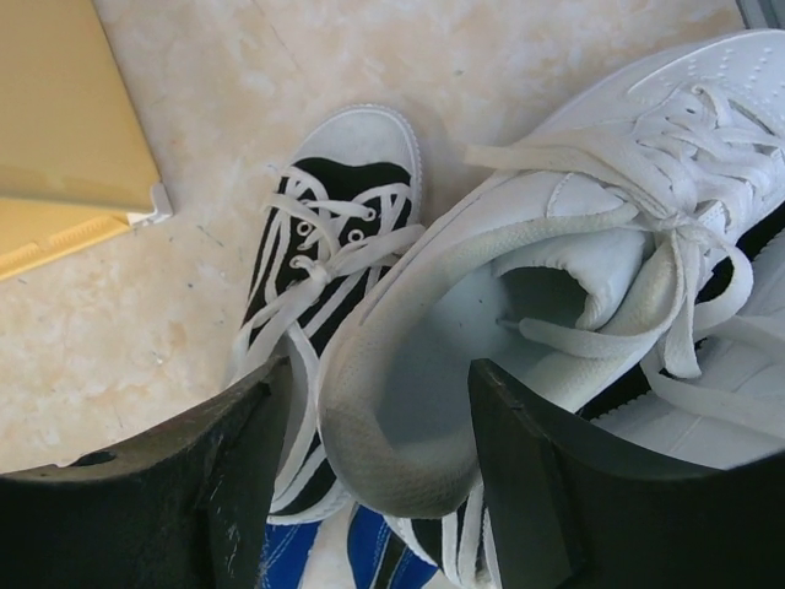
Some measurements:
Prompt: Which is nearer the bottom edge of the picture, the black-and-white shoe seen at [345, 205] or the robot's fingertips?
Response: The robot's fingertips are nearer the bottom of the picture than the black-and-white shoe seen at [345, 205].

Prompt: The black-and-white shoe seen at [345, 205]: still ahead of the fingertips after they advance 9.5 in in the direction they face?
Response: no

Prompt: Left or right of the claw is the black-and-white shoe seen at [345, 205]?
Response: To bring the tool in line with the black-and-white shoe seen at [345, 205], nudge it left.

